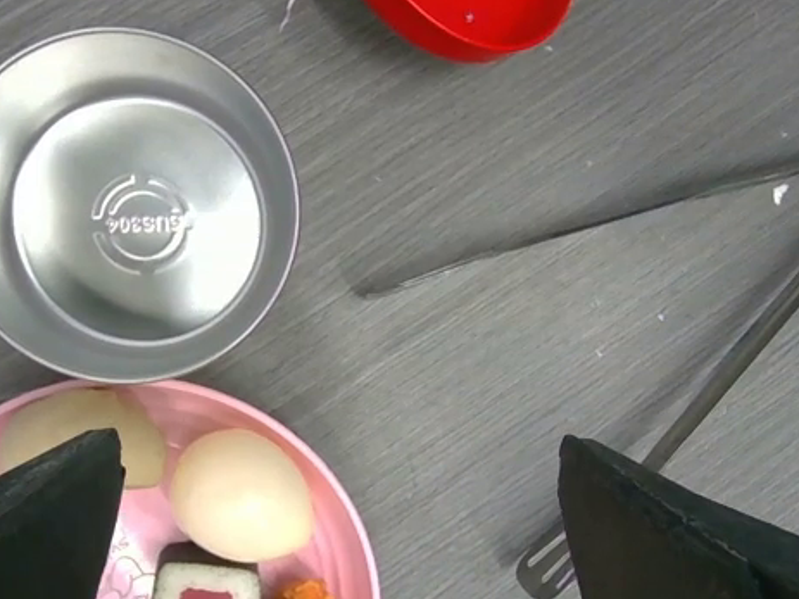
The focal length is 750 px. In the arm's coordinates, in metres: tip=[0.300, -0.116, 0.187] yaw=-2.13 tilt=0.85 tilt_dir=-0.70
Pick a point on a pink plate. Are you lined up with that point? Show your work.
Pink plate: pixel (190, 409)
Going straight down, the gripper lands at: (282, 386)
Offset right in the picture ≈ -0.037 m
Offset up in the picture ≈ -0.007 m
Picture right, in the arm's axes = (cos(yaw), sin(yaw)) = (cos(-2.13), sin(-2.13)) = (-0.531, -0.848)
Picture up, in the arm's axes = (-sin(yaw), cos(yaw)) = (0.848, -0.531)
Move = offset right · picture right + offset up · picture up = -0.037 · (-0.531, -0.848) + (-0.007) · (0.848, -0.531) = (0.014, 0.035) m
Target = tip + move = (0.300, -0.116) + (0.014, 0.035) = (0.314, -0.081) m
Distance to move = √(0.014² + 0.035²) = 0.038 m
Lined up (within 0.02 m)? 0.038 ≥ 0.02, so no
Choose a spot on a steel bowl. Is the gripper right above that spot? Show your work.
Steel bowl: pixel (119, 190)
Going straight down, the gripper lands at: (282, 386)
Offset right in the picture ≈ -0.065 m
Offset up in the picture ≈ 0.080 m
Picture right, in the arm's axes = (cos(yaw), sin(yaw)) = (cos(-2.13), sin(-2.13)) = (-0.531, -0.848)
Picture up, in the arm's axes = (-sin(yaw), cos(yaw)) = (0.848, -0.531)
Move = offset right · picture right + offset up · picture up = -0.065 · (-0.531, -0.848) + 0.080 · (0.848, -0.531) = (0.102, 0.013) m
Target = tip + move = (0.300, -0.116) + (0.102, 0.013) = (0.402, -0.103) m
Distance to move = √(0.102² + 0.013²) = 0.103 m
Lined up (within 0.02 m)? 0.103 ≥ 0.02, so no
